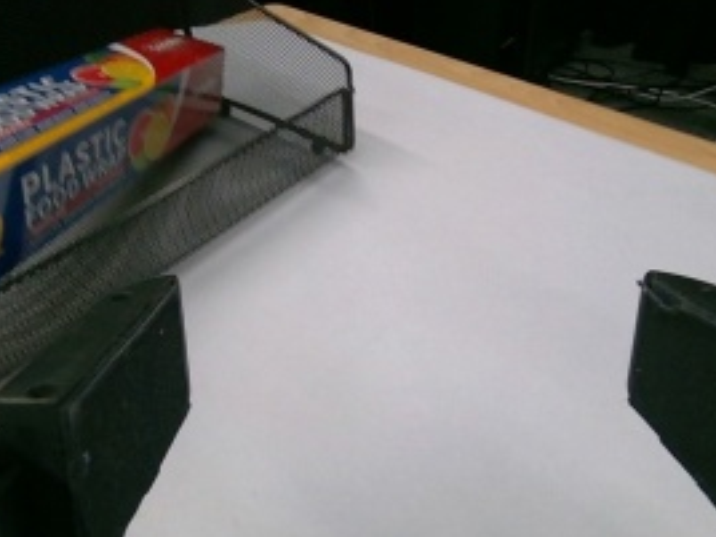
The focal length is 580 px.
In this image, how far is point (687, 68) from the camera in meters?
1.963

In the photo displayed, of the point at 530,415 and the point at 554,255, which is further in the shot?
the point at 554,255

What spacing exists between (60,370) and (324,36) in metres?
0.590

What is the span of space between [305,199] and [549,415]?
0.210 meters

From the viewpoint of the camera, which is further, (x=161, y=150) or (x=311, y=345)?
(x=161, y=150)

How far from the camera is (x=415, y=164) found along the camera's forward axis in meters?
0.421

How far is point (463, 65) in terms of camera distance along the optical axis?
0.535 meters

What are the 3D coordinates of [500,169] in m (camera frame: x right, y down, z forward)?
(0.102, -0.071, 0.414)

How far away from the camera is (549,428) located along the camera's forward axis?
0.265 meters

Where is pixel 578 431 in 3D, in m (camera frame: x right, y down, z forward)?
(0.100, 0.074, 0.264)

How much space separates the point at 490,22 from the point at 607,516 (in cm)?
192.1

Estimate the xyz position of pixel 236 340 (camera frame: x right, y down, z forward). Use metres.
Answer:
(-0.064, 0.038, 0.308)

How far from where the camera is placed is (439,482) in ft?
0.816

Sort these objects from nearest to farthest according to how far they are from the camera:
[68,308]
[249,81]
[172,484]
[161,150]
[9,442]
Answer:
[9,442]
[172,484]
[68,308]
[161,150]
[249,81]

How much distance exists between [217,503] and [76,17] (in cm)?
31.5

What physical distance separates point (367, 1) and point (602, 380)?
5.981 ft

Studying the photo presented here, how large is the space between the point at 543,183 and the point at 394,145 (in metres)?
0.114

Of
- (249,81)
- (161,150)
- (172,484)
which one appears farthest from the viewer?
(249,81)

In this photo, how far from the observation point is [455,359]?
29.5 cm

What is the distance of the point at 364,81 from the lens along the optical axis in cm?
51.5

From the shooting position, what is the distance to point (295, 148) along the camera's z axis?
38.5 centimetres

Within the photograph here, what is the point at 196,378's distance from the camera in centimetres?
28.9

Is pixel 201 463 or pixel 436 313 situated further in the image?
pixel 436 313
